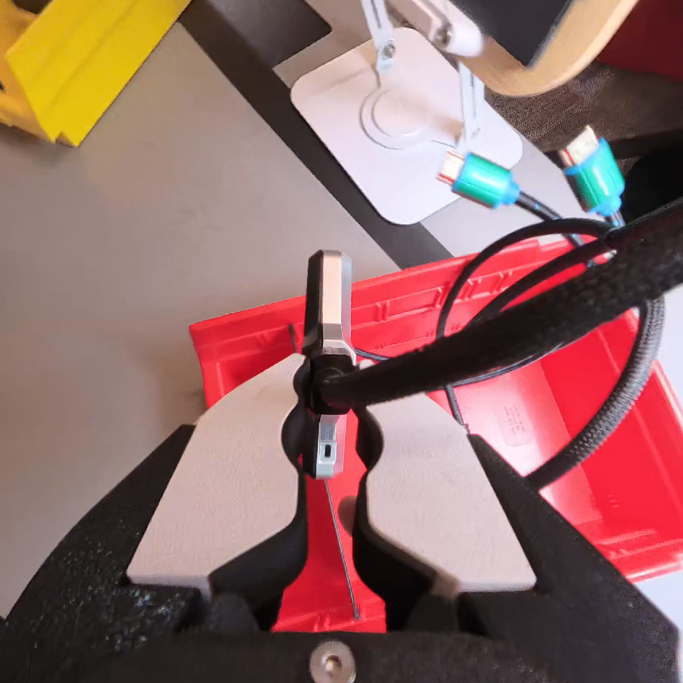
(1) What is the true 3D distance from pixel [680, 496] to pixel [163, 583]?
Solution: 0.295 m.
(2) Who's farther from the camera here, pixel [190, 506] or pixel [62, 270]?
Solution: Pixel [62, 270].
(3) Give the depth of pixel [379, 358] relative to the camera.
Solution: 0.323 m.
(4) Which of pixel [680, 496] and pixel [445, 464] is at the front, depth-wise?
Solution: Pixel [445, 464].
(5) What is the distance between the camera and pixel [163, 583]?
Solution: 0.057 m.
(6) Roughly how far is pixel [62, 270] from pixel [668, 567] in the actual scene?
Solution: 0.543 m.
